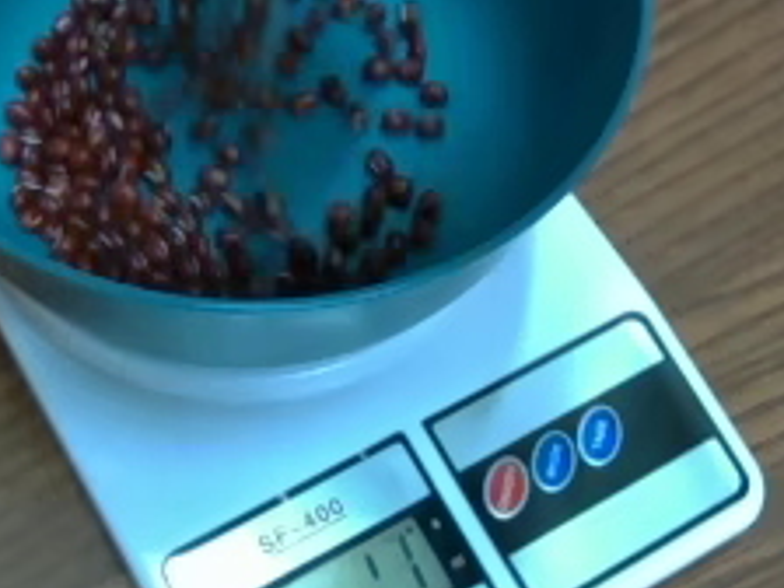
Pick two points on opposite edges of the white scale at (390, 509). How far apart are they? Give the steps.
True span ≈ 15.0 cm
Edges: (113, 536), (618, 256)
Span in pixels = √((618 - 113)² + (536 - 256)²) = 577 px
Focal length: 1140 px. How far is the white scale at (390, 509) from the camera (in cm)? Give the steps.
Distance = focal length · true span / span in pixels = 1140 · 15.0 / 577 = 29.6 cm
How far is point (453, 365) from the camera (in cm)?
28.6
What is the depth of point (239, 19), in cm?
29.6
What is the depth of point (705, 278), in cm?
32.6
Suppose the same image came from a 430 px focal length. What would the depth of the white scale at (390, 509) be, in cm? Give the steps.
Distance = focal length · true span / span in pixels = 430 · 15.0 / 577 = 11.2 cm
